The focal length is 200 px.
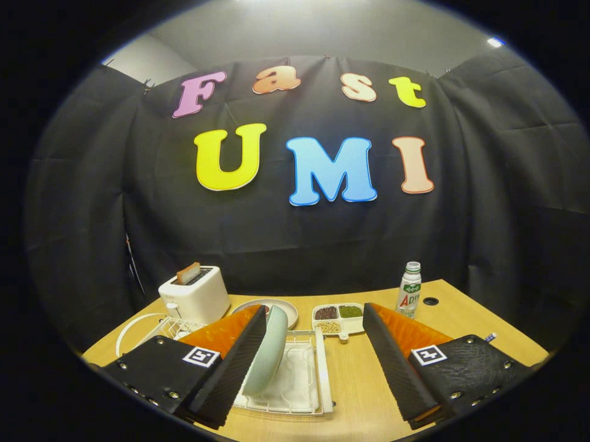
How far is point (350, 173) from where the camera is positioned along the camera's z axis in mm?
744

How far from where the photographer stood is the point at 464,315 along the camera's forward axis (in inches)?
14.14

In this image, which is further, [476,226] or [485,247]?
[476,226]

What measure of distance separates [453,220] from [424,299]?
0.481 metres

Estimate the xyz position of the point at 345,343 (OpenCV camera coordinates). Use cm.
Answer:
(11.2, 33.9, 38.8)

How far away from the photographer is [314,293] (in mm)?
769

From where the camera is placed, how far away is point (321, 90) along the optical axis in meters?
0.721

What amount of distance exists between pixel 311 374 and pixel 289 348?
0.100m

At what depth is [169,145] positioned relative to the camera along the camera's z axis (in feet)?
2.428

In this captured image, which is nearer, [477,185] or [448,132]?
[477,185]

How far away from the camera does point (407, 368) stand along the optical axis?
5.1 centimetres

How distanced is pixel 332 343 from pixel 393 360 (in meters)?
0.423

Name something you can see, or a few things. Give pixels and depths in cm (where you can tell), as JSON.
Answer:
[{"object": "plain grey ceiling", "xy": [313, 30]}, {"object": "small bright light", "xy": [496, 42]}, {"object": "black cloth wall", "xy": [300, 232], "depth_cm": 75.7}, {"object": "pale wooden tabletop", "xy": [362, 374], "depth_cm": 26.7}]

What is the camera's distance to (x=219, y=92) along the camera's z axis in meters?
0.729

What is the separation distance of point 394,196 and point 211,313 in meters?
0.805

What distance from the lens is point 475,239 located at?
0.658 meters

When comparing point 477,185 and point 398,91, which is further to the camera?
point 398,91

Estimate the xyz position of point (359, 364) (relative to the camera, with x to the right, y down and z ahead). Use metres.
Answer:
(0.126, 0.348, 0.302)
